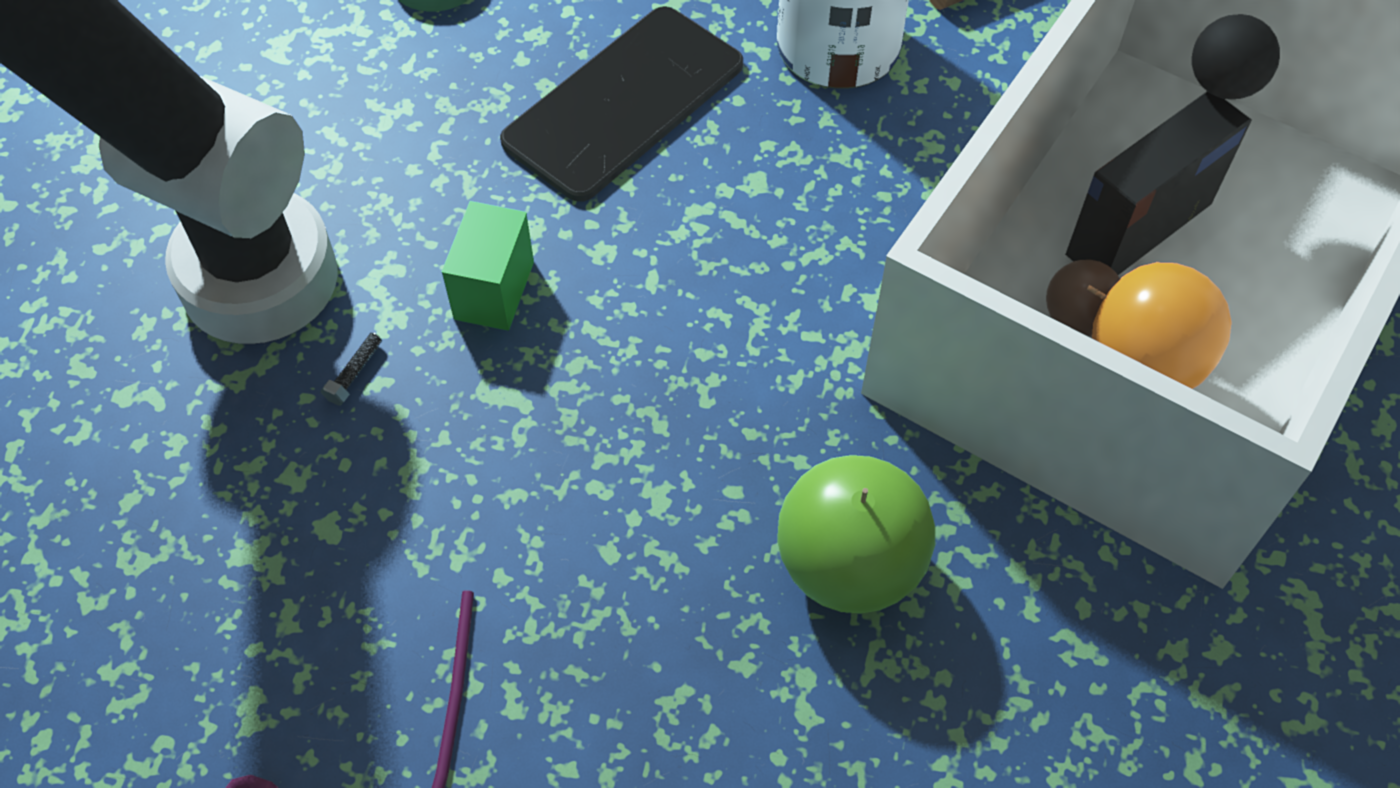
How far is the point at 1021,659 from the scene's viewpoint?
0.698 metres

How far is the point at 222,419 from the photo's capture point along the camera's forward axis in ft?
2.503

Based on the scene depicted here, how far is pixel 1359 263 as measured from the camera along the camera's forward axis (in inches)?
31.96

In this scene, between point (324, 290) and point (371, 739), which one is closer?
point (371, 739)

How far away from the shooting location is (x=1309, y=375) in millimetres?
771

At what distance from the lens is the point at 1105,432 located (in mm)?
675

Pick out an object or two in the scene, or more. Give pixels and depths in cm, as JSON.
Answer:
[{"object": "bolt", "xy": [351, 370], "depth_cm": 76.7}, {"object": "box", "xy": [1158, 183], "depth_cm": 74.8}]

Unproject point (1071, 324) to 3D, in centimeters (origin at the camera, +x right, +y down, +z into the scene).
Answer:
(19.1, -3.6, 76.6)

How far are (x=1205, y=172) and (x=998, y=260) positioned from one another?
0.115 metres

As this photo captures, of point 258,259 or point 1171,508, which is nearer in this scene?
point 1171,508

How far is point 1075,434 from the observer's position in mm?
690

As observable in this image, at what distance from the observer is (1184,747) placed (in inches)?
26.63

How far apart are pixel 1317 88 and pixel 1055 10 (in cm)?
16.4

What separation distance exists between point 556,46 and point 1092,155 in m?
0.321

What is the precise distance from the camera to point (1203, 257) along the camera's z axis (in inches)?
32.03

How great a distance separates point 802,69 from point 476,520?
13.14 inches

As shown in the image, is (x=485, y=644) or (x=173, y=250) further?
(x=173, y=250)

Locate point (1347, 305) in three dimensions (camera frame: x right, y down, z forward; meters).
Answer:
(0.338, -0.046, 0.780)
